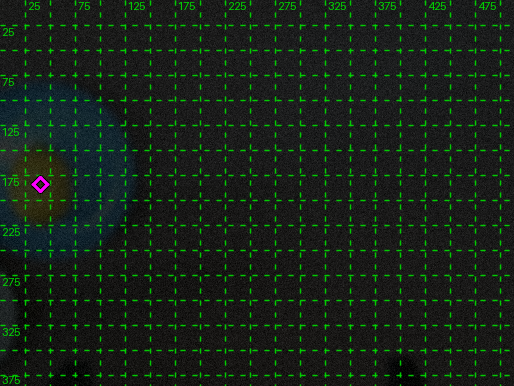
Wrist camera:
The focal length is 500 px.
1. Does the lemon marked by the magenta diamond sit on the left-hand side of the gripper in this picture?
Yes.
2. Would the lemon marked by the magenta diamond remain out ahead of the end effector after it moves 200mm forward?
Yes.
